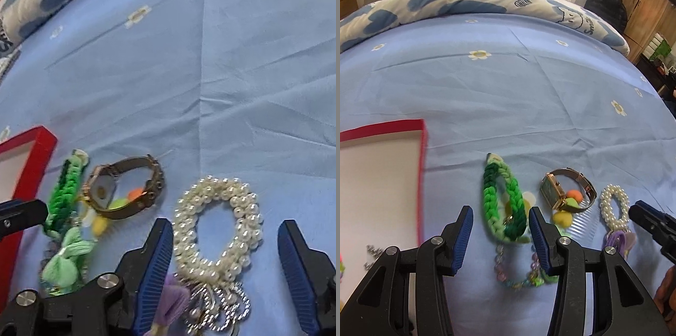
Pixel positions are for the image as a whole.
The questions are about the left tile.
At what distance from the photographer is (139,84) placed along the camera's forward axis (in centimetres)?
28.4

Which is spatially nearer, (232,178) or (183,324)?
(183,324)

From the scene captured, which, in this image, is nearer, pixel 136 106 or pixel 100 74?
pixel 136 106

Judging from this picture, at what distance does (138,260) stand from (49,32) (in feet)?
2.516

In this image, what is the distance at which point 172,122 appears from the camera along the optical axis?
227 mm

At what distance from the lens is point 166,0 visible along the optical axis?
36.4cm

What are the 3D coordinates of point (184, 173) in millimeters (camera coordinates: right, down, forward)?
(11, 4, 195)

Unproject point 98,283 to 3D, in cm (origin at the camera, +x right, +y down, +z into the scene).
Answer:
(-2.3, 3.6, 8.3)

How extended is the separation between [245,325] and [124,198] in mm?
122

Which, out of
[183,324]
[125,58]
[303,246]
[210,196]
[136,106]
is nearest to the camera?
[303,246]

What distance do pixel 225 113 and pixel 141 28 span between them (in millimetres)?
228

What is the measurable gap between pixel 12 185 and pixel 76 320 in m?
0.340

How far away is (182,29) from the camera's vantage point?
292 mm

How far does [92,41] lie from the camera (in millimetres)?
436

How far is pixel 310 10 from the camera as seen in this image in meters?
0.202

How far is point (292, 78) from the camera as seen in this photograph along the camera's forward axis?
180 millimetres

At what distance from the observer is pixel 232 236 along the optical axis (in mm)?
152
